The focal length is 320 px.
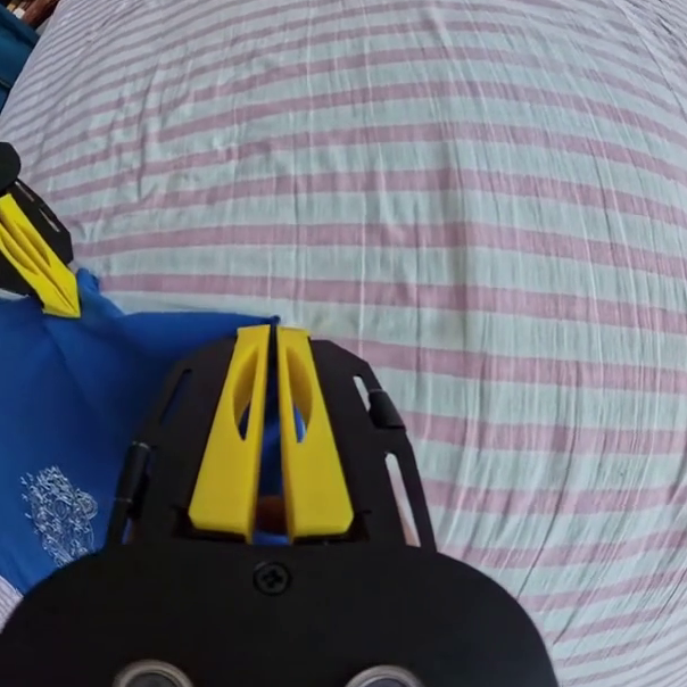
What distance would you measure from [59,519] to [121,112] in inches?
19.36

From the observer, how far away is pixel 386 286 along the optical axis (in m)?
0.206

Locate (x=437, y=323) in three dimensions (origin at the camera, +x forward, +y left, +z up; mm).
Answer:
(197, -59, 12)

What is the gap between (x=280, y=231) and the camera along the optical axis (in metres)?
0.220

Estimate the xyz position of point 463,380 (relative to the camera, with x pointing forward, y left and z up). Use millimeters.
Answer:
(190, -74, -22)

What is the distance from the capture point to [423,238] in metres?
0.201

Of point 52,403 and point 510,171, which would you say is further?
point 52,403

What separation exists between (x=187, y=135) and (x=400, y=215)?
21.4 centimetres

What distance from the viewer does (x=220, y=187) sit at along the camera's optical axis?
0.748 feet

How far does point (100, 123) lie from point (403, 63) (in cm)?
35.5

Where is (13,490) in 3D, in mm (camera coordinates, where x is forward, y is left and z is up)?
(246, 434, -216)

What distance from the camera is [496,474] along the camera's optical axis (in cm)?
18.1

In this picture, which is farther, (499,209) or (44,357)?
(44,357)

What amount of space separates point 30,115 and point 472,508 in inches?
33.44

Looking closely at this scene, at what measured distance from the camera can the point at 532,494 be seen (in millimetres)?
175

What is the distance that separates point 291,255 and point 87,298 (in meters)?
0.192

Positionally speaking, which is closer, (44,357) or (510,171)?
(510,171)

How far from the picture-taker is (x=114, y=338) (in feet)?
0.705

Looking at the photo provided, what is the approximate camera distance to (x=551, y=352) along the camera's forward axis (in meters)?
0.181

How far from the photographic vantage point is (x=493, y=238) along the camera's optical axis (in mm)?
190

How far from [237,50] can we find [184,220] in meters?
0.199
